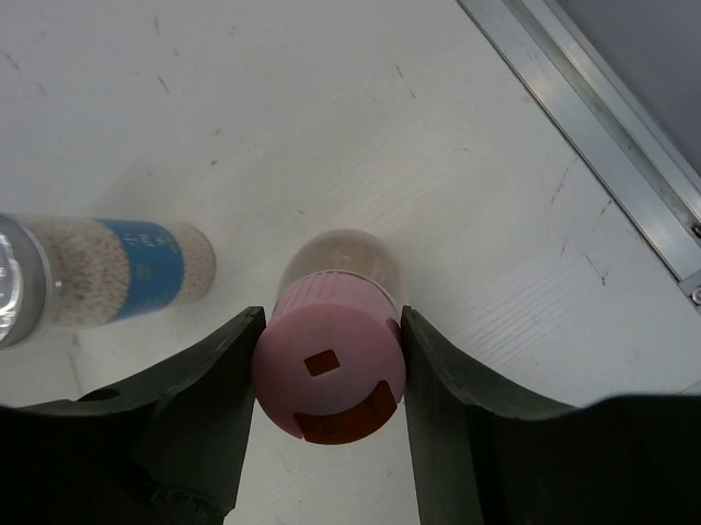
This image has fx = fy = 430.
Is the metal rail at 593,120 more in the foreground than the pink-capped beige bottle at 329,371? No
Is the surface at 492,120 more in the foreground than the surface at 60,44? Yes
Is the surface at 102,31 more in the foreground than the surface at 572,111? No
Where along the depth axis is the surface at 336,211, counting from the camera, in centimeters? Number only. 29.0
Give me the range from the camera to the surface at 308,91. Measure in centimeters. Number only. 28.8
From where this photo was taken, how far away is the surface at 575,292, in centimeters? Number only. 26.6
